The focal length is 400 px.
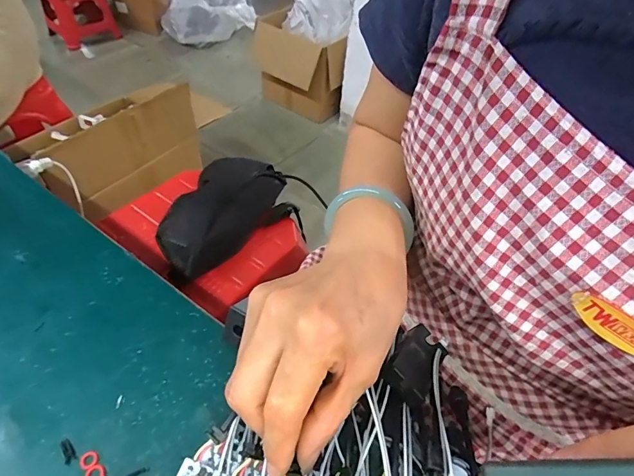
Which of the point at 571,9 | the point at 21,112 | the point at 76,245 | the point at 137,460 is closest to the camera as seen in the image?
the point at 571,9

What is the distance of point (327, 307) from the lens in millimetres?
188

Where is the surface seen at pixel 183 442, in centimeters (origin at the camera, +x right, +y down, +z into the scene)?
(-8.1, 12.4, 24.3)

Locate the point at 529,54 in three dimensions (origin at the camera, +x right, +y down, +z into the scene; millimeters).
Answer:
(101, -87, 190)

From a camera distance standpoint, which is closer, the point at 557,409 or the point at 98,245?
the point at 557,409

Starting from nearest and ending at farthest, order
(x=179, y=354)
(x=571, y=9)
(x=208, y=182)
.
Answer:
(x=571, y=9), (x=179, y=354), (x=208, y=182)

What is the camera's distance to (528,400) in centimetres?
29.6

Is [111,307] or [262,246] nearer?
[111,307]

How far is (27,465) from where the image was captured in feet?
0.75

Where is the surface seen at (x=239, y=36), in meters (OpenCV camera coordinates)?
(-0.437, -1.137, 2.254)

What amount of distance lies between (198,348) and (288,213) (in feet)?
1.42

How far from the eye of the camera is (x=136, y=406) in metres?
0.25

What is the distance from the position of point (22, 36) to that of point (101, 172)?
0.42 meters

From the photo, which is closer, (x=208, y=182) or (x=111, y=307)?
(x=111, y=307)

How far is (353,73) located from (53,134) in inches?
40.09

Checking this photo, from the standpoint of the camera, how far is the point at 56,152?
76.2 cm

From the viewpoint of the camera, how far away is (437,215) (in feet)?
0.82

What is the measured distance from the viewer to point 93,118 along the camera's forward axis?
3.567 ft

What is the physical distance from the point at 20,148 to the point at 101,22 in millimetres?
1720

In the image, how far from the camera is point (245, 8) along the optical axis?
1.98m

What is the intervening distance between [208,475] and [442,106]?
0.802 feet

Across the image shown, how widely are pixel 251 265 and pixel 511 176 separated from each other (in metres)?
0.47

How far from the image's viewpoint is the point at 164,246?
59.1cm
